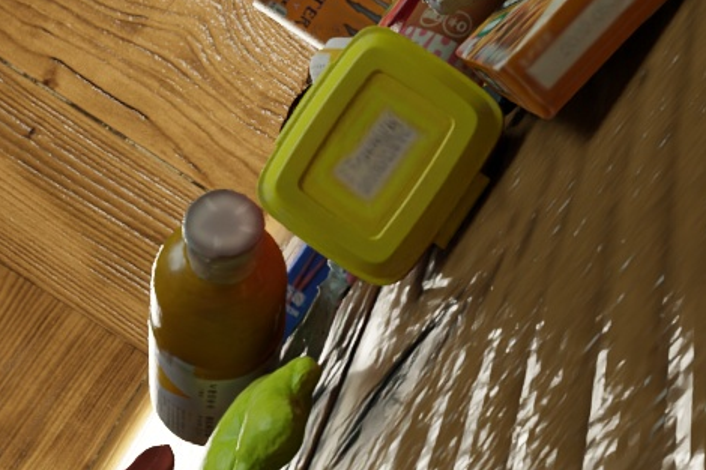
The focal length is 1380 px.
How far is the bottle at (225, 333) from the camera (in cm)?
68.9
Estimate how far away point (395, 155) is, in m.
0.538
